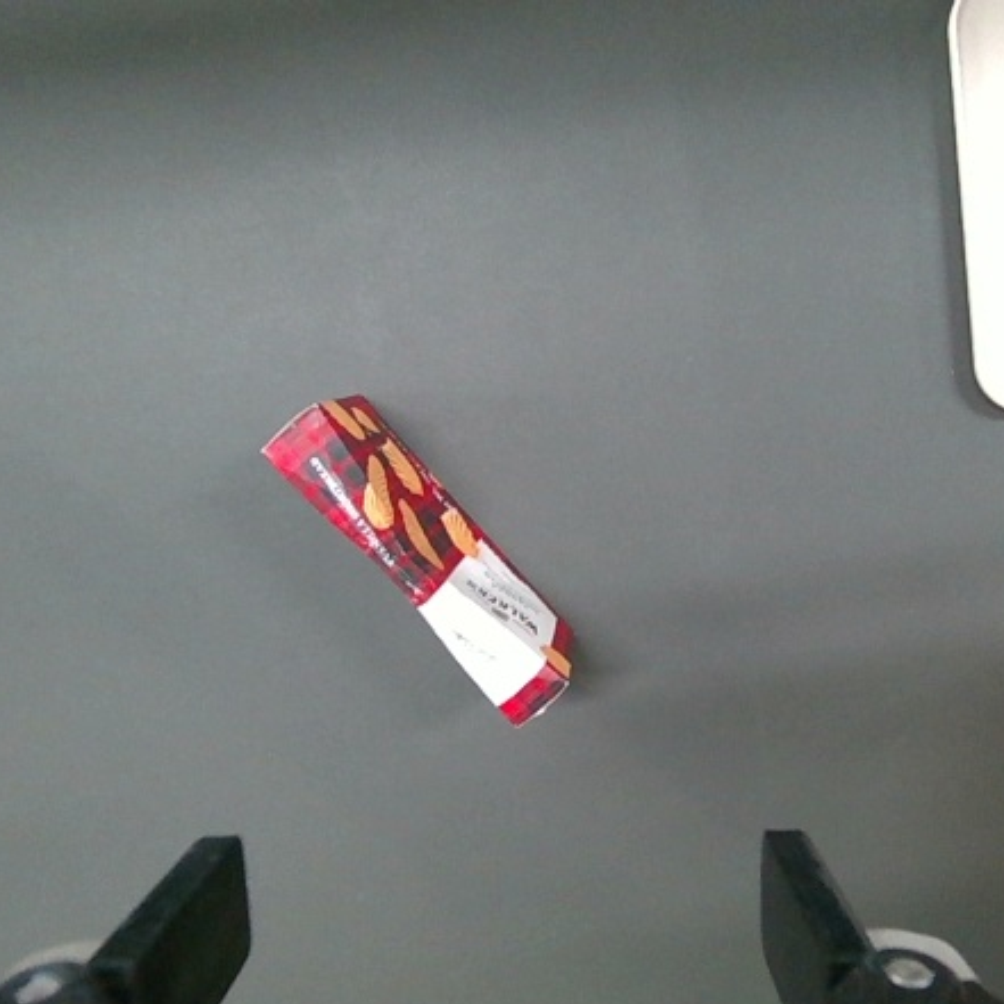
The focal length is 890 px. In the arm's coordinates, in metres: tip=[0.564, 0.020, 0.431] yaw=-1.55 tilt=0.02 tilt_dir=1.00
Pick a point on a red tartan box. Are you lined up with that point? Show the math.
Red tartan box: pixel (340, 454)
Going straight down, the gripper lands at: (548, 535)
Gap right in the image ≈ -0.111 m
Gap up in the image ≈ 0.058 m
Image right, in the arm's axes = (cos(yaw), sin(yaw)) = (cos(-1.55), sin(-1.55)) = (0.021, -1.000)
Image up, in the arm's axes = (-sin(yaw), cos(yaw)) = (1.000, 0.021)
Move = gap right × image right + gap up × image up = -0.111 × (0.021, -1.000) + 0.058 × (1.000, 0.021) = (0.056, 0.112) m
New position = tip + move = (0.564, 0.020) + (0.056, 0.112) = (0.620, 0.132) m
Distance to move = √(0.056² + 0.112²) = 0.125 m
Lined up (within 0.02 m)? 0.125 ≥ 0.02, so no
